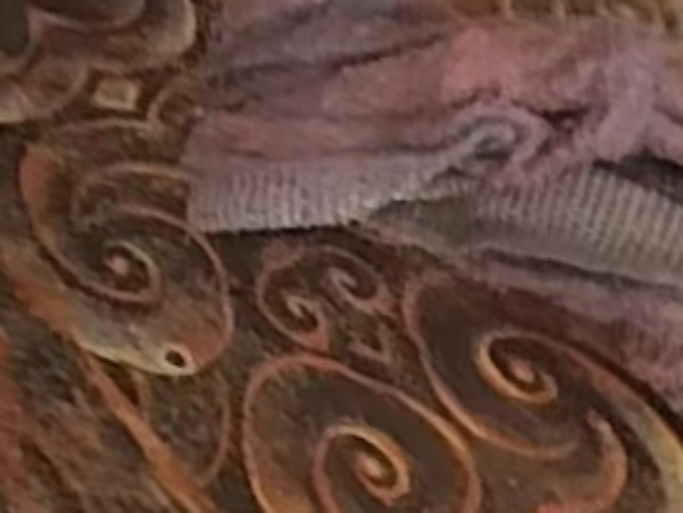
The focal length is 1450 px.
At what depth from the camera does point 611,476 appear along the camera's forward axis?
296 millimetres

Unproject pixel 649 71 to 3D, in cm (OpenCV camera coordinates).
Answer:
(6.5, -3.9, 30.4)

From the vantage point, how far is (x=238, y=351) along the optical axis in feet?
1.07

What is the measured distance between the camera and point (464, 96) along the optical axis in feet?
1.02

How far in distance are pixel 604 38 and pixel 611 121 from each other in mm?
18

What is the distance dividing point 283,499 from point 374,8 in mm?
114

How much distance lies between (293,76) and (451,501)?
0.10 metres

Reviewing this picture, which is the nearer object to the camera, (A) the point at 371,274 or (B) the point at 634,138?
(B) the point at 634,138

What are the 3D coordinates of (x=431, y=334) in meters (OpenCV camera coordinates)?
(0.020, 0.017, 0.327)

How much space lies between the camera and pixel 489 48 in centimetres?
31.0

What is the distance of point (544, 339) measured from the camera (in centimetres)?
32.4

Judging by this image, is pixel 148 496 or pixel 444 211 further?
pixel 444 211

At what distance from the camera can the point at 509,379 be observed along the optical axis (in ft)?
1.04

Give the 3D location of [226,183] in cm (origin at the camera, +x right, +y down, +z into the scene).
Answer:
(-2.6, -1.6, 33.1)

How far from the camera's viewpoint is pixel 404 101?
31.5cm

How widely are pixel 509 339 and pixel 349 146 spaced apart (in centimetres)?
5.6

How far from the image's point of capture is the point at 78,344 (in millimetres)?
332

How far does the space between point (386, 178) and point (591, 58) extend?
0.173ft

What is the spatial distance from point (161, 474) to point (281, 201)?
0.216 ft

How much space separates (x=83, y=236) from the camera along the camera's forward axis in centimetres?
35.9

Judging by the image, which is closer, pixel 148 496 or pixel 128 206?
pixel 148 496
